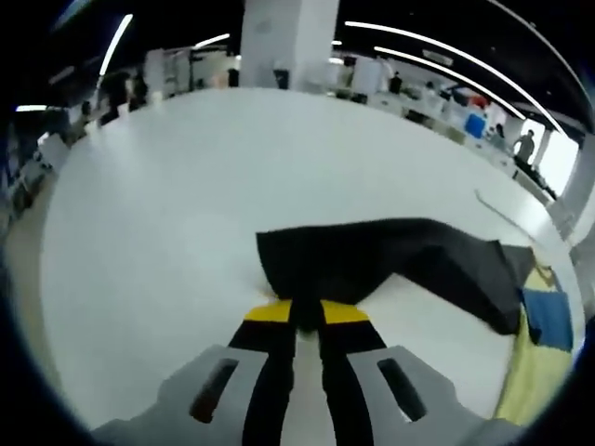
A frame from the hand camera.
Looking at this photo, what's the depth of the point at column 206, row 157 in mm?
262
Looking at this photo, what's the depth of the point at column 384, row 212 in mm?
204
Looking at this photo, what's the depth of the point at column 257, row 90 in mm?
939
